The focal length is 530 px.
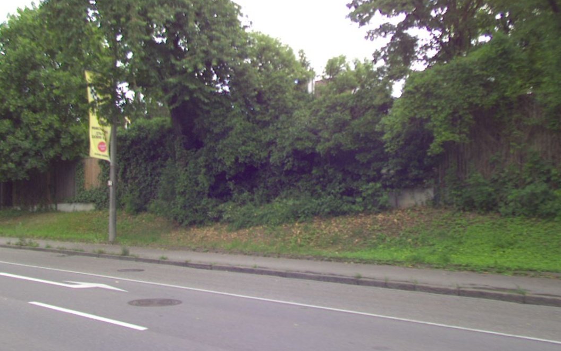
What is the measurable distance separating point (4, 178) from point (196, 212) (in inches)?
626

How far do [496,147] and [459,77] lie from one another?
2495 millimetres

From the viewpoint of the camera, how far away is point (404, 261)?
44.0 feet

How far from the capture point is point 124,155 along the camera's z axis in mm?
26794

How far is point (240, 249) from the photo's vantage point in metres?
17.0

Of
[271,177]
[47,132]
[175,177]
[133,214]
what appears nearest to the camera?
[271,177]

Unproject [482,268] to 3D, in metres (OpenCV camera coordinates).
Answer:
(4.55, 2.06, 12.09)

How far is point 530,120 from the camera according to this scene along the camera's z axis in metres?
14.9

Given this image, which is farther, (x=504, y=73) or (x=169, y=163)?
(x=169, y=163)

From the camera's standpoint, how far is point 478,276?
11086 mm

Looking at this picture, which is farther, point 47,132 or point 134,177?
point 47,132

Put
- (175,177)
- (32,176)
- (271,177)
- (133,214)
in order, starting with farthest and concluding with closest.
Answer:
1. (32,176)
2. (133,214)
3. (175,177)
4. (271,177)

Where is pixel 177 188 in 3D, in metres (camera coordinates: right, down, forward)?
(-4.10, 0.51, 21.03)

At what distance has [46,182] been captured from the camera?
1279 inches

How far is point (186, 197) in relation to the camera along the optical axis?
69.2 ft

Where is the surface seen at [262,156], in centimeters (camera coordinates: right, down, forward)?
(-68, -68, 1994)

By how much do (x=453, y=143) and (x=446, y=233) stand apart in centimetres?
309

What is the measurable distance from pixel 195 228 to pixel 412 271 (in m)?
11.0

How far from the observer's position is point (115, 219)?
2192cm

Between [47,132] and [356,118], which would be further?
[47,132]

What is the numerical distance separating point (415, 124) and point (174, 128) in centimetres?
1114

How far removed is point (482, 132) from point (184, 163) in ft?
37.1

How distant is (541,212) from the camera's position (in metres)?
14.2
